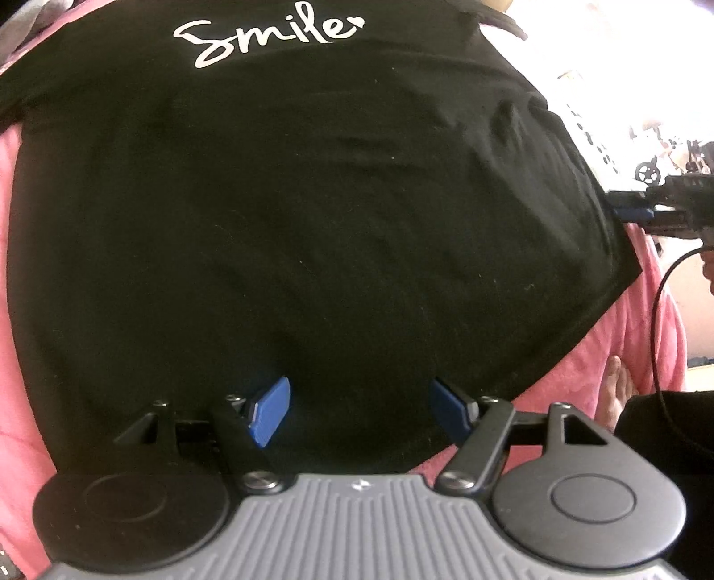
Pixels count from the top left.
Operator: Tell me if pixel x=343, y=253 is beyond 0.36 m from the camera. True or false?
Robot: False.
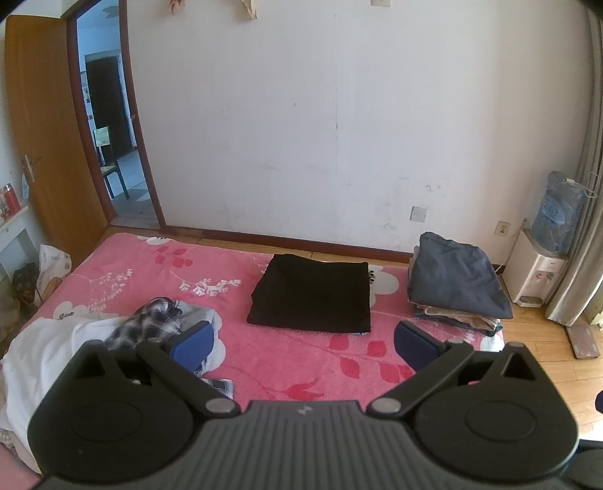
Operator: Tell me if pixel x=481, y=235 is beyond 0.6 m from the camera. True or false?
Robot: True.
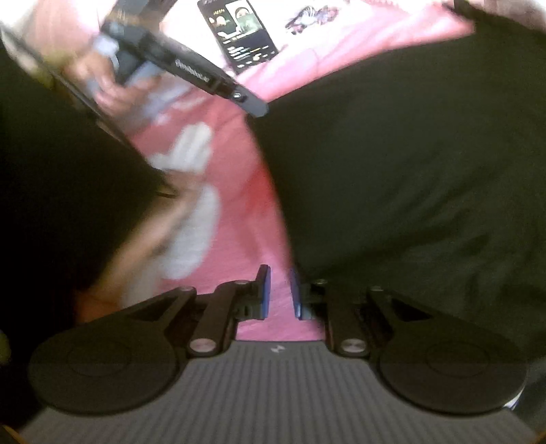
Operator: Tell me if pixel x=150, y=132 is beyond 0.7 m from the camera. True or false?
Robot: False.
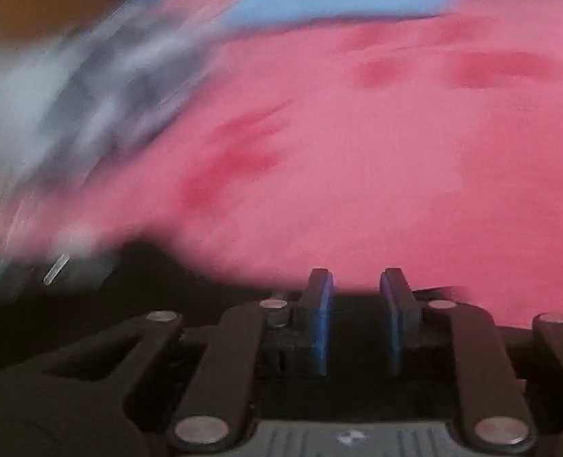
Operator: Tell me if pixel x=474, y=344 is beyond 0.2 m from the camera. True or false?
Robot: False.
